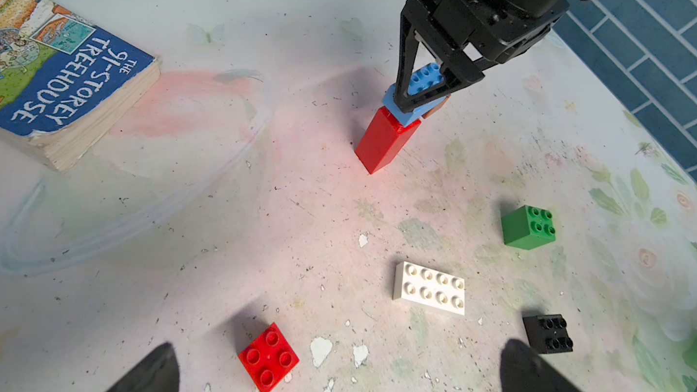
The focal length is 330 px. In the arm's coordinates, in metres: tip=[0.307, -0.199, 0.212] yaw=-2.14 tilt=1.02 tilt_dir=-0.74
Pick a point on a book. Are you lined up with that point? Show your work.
Book: pixel (29, 68)
Going straight down, the gripper lands at: (276, 355)
Offset right in the picture ≈ -0.232 m
Offset up in the picture ≈ 0.204 m
Picture right, in the arm's axes = (cos(yaw), sin(yaw)) = (cos(-2.14), sin(-2.14)) = (-0.539, -0.842)
Picture up, in the arm's axes = (-sin(yaw), cos(yaw)) = (0.842, -0.539)
Move = offset right × picture right + offset up × picture up = -0.232 × (-0.539, -0.842) + 0.204 × (0.842, -0.539) = (0.297, 0.085) m
Goal = tip + move = (0.307, -0.199) + (0.297, 0.085) = (0.604, -0.114) m
Distance to move = √(0.297² + 0.085²) = 0.309 m
Lined up (within 0.02 m)? 0.309 ≥ 0.02, so no
